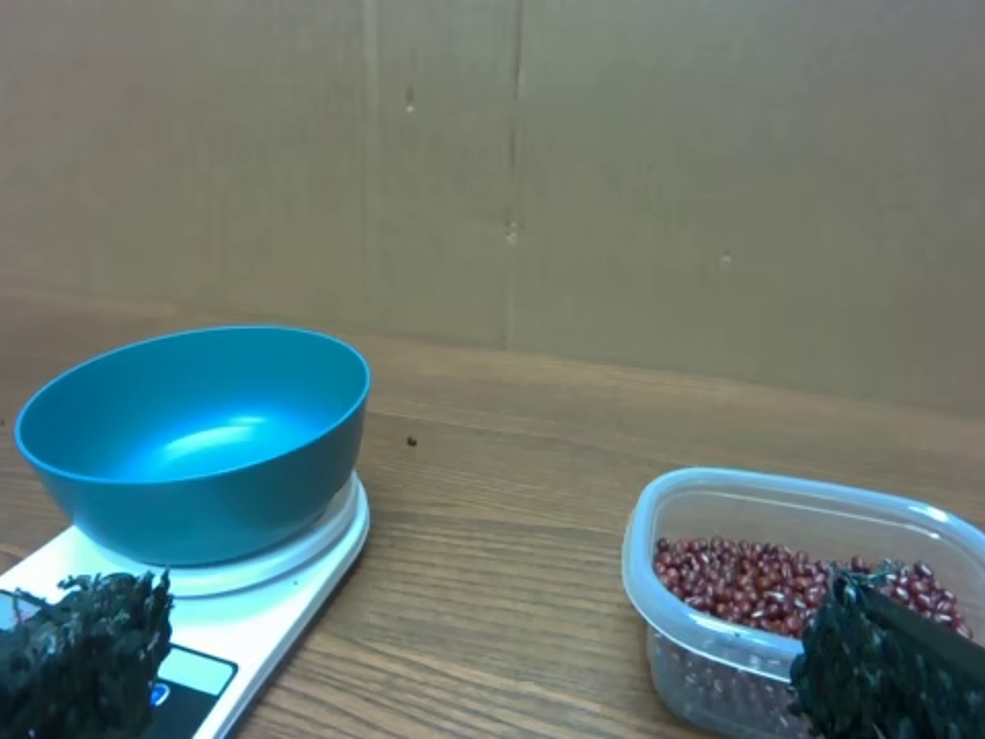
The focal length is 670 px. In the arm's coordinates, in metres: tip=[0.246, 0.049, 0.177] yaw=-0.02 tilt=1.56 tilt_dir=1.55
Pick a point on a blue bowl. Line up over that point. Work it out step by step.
Blue bowl: pixel (187, 438)
Where the gripper would land: below the image
Error right in the image ≈ -0.180 m
Error up in the image ≈ 0.270 m
Image right, in the arm's axes = (cos(yaw), sin(yaw)) = (cos(-0.02), sin(-0.02)) = (1.000, -0.020)
Image up, in the arm's axes = (-sin(yaw), cos(yaw)) = (0.020, 1.000)
Move = error right × image right + error up × image up = -0.180 × (1.000, -0.020) + 0.270 × (0.020, 1.000) = (-0.175, 0.274) m
Goal = tip + move = (0.246, 0.049) + (-0.175, 0.274) = (0.071, 0.323) m
Length of the move = √((-0.175)² + 0.274²) = 0.325 m
Lined up to begin with (within 0.02 m)? 0.325 ≥ 0.02, so no
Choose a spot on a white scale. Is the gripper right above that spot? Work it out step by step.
White scale: pixel (247, 604)
Where the gripper would land: below the image
Error right in the image ≈ -0.111 m
Error up in the image ≈ 0.163 m
Image right, in the arm's axes = (cos(yaw), sin(yaw)) = (cos(-0.02), sin(-0.02)) = (1.000, -0.020)
Image up, in the arm's axes = (-sin(yaw), cos(yaw)) = (0.020, 1.000)
Move = error right × image right + error up × image up = -0.111 × (1.000, -0.020) + 0.163 × (0.020, 1.000) = (-0.108, 0.165) m
Goal = tip + move = (0.246, 0.049) + (-0.108, 0.165) = (0.138, 0.214) m
Length of the move = √((-0.108)² + 0.165²) = 0.197 m
Lined up (within 0.02 m)? 0.197 ≥ 0.02, so no
